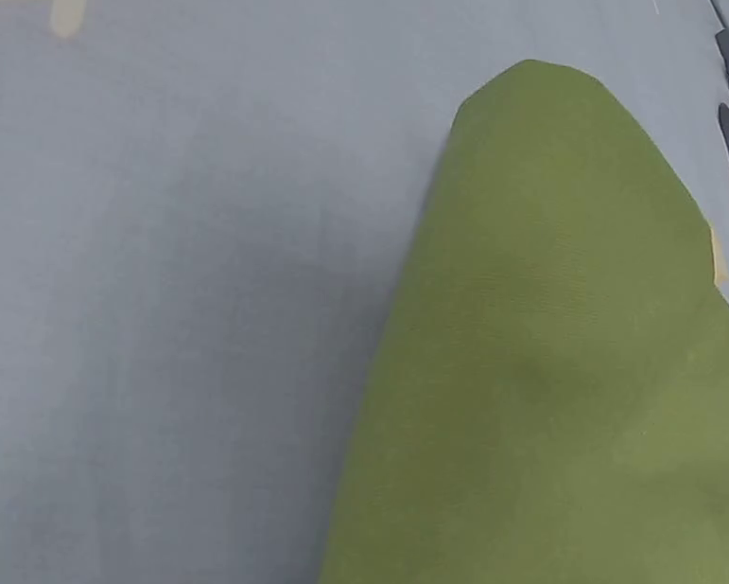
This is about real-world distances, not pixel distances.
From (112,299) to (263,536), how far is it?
0.048 meters

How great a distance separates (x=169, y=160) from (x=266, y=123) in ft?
0.076

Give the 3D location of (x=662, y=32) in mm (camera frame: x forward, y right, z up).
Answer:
(331, 210, 220)

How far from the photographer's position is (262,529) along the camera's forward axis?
3.35 inches

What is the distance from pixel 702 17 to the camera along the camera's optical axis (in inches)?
18.94

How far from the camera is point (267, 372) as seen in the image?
9.6 cm

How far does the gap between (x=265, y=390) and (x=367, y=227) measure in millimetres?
45

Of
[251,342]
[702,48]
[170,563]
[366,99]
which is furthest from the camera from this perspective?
[702,48]

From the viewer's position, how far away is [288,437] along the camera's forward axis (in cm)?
9.4

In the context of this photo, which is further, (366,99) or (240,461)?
(366,99)

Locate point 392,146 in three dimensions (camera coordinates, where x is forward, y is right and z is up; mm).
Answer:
(130, 6, 37)

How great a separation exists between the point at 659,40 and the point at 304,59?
33.1 cm

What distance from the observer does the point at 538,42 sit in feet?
0.636

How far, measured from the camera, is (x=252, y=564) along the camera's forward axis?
82mm

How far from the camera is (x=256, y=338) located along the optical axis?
97 mm

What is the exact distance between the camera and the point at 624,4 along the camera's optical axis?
0.287m

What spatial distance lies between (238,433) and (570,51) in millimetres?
215

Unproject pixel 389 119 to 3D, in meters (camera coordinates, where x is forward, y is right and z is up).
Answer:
(0.132, 0.005, 0.045)

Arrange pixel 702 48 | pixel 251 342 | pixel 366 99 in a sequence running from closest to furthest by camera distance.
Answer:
pixel 251 342
pixel 366 99
pixel 702 48

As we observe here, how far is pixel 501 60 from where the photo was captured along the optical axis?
173mm

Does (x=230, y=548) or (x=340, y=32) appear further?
(x=340, y=32)

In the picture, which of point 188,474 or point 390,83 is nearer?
point 188,474

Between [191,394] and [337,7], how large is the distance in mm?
104
